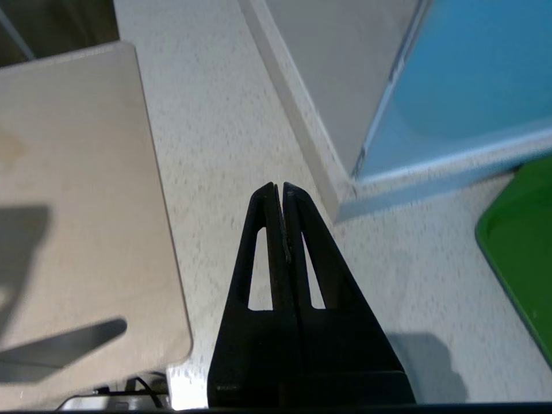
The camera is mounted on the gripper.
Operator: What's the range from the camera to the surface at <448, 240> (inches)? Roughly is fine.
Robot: ~14 in
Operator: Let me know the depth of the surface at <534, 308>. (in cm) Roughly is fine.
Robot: ~32 cm
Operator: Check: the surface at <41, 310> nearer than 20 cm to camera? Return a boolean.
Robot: false
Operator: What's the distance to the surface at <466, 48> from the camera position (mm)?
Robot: ~213 mm
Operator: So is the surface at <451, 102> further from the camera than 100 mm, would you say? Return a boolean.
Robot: true
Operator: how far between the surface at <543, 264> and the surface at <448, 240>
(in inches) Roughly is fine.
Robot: ~3 in
